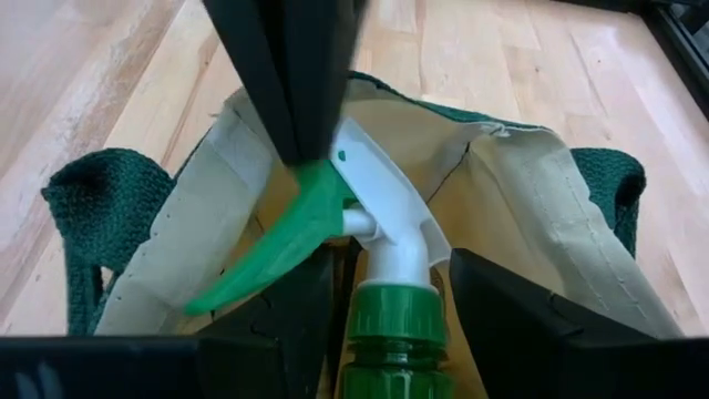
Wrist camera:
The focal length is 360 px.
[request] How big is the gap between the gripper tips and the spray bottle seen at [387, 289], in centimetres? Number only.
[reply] 0.8
